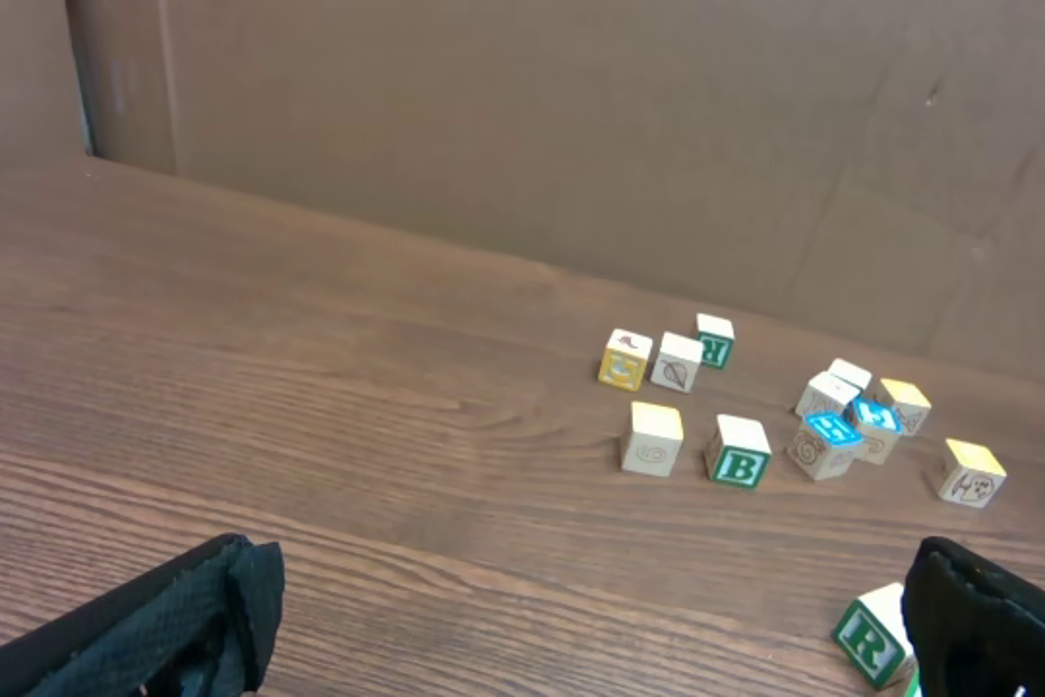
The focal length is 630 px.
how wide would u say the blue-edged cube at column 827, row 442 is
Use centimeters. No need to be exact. Approximately 4 cm
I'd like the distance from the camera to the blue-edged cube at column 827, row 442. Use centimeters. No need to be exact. Approximately 41 cm
